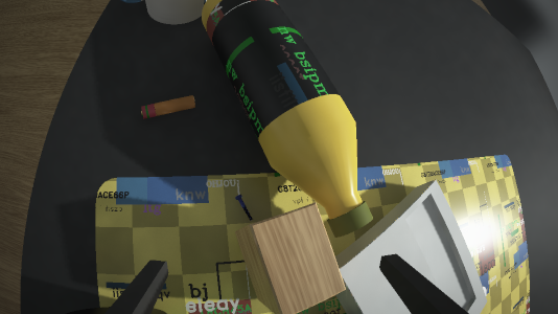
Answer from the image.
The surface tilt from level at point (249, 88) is 69 deg.
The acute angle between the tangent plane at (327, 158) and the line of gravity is 55 deg.
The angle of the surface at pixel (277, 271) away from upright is 90 deg.
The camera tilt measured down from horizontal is 64 deg.
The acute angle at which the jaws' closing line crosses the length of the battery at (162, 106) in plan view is 19 deg.
